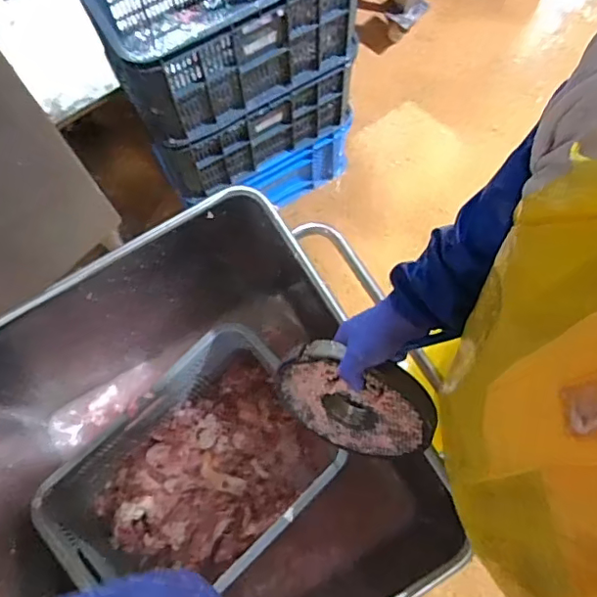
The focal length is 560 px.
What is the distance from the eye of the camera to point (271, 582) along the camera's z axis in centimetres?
110.4

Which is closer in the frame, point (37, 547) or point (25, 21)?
point (37, 547)

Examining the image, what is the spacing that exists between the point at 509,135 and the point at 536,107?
0.476 feet

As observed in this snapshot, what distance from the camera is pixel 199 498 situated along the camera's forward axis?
119.0 centimetres

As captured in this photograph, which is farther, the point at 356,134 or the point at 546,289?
the point at 356,134

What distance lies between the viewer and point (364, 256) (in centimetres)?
158.0

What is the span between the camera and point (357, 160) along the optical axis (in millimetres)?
1727

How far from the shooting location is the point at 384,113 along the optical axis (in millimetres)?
1773

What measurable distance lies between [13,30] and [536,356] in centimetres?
172.6

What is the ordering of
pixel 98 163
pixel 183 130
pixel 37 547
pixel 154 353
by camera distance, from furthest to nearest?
1. pixel 98 163
2. pixel 154 353
3. pixel 183 130
4. pixel 37 547

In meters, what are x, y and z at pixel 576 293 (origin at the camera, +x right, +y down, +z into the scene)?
(0.129, -0.002, 0.257)

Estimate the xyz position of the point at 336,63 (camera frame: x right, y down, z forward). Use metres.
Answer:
(0.087, -0.542, 1.279)

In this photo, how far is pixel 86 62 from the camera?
159.8 cm

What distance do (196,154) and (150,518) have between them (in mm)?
803

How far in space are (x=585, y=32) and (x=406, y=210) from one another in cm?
92.0

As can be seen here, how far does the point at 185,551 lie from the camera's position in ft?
3.801

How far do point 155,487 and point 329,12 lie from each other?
1051 millimetres

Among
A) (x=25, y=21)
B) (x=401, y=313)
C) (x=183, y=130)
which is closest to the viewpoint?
(x=401, y=313)

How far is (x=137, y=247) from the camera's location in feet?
2.963

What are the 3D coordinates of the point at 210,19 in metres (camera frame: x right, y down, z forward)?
(-0.207, -0.662, 1.316)

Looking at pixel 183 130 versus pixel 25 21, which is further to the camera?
pixel 25 21

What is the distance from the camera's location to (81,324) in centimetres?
102.6

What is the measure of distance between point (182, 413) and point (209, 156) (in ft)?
1.944
